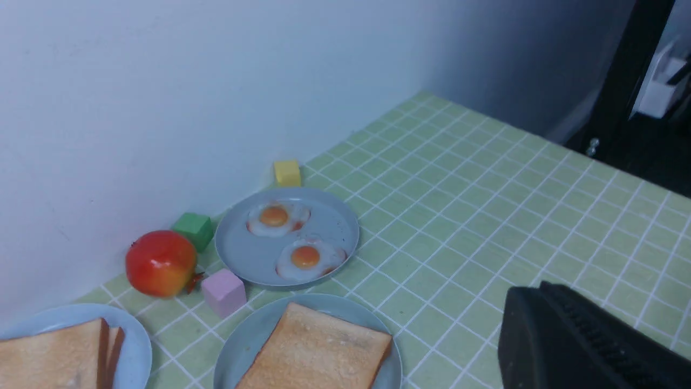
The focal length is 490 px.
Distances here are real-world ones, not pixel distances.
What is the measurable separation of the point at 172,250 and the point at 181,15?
253 mm

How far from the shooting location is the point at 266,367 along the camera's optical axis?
0.449 metres

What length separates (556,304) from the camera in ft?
0.342

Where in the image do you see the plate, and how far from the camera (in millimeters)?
(243, 345), 519 millimeters

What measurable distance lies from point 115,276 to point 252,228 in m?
0.175

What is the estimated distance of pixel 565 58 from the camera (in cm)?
158.5

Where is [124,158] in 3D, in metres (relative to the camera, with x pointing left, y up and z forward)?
(0.249, 0.047, 0.543)

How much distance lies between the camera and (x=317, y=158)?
799 millimetres

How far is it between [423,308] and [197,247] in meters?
0.294

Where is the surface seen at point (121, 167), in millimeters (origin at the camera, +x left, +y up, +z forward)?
(253, 37, 547)

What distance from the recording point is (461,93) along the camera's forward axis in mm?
1118

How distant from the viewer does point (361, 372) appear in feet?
1.482

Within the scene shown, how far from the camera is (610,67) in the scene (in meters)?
0.777

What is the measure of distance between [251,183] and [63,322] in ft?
0.967

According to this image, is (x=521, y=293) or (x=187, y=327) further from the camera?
(x=187, y=327)

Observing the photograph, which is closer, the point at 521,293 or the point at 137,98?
the point at 521,293

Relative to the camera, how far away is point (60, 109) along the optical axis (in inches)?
18.49
